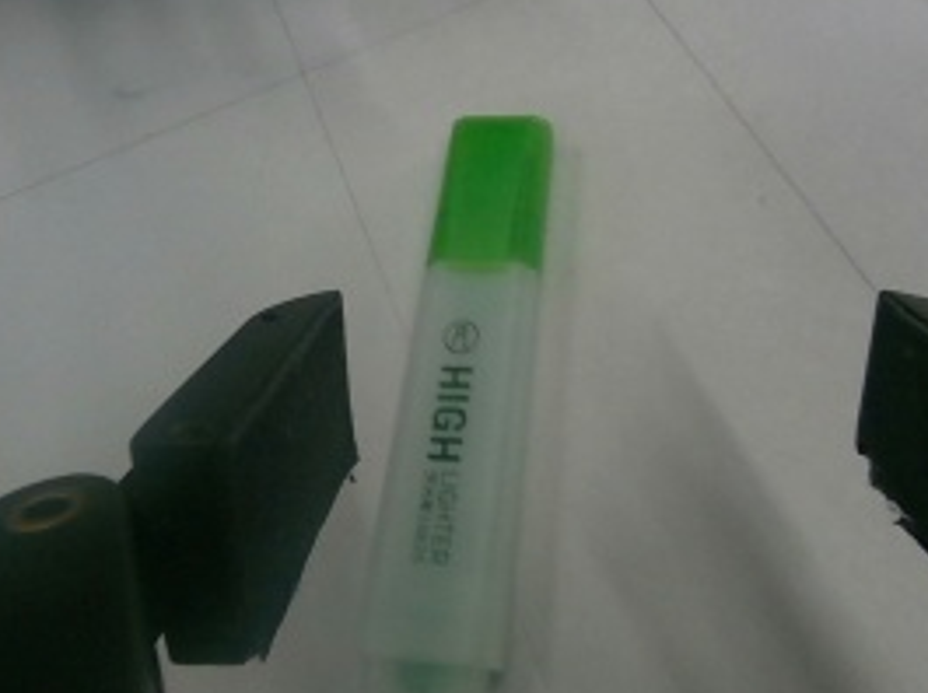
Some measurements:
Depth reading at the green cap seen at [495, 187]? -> 0.162 m
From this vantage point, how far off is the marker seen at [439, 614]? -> 0.123 m
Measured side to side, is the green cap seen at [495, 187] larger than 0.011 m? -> yes
